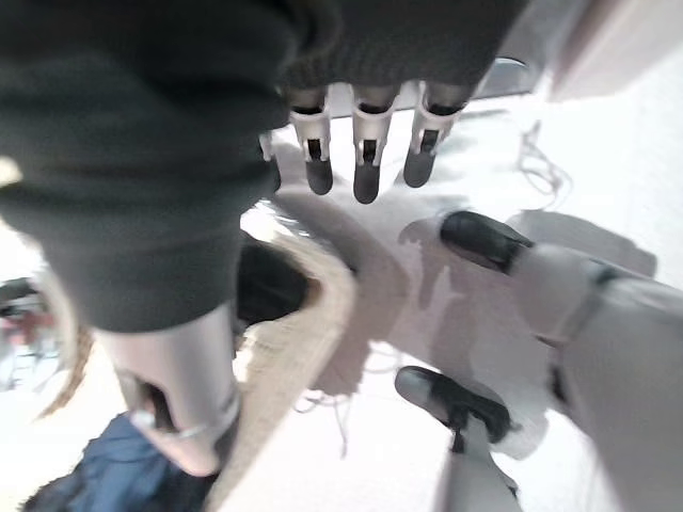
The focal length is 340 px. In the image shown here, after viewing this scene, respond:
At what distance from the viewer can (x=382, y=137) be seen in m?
0.162

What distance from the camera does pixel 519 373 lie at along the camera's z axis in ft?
1.754

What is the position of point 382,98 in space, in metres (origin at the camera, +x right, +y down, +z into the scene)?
(0.023, -0.069, 0.134)

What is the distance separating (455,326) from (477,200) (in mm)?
204

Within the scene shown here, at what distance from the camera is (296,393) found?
0.265m

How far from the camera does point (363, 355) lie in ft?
1.959

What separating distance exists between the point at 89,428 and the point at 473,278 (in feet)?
1.800

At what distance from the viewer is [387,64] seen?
73mm

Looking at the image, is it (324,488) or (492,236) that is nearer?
(492,236)

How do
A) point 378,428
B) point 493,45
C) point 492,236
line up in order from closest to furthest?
point 493,45, point 492,236, point 378,428

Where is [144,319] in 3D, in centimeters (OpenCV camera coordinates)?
(-3.1, 0.8, 5.9)

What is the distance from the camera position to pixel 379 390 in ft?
1.967

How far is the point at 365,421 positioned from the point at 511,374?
0.260 metres

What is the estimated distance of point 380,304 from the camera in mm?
576

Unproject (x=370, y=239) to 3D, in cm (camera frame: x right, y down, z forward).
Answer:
(7.6, -5.5, 56.3)

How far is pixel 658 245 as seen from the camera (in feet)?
1.518

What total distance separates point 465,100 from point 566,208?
1.582 ft

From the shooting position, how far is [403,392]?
566mm

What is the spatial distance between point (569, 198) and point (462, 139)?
0.174 metres

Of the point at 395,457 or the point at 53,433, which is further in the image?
the point at 395,457

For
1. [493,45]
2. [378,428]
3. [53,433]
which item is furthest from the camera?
[378,428]

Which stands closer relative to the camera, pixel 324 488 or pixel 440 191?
pixel 440 191

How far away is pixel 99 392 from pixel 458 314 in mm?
496
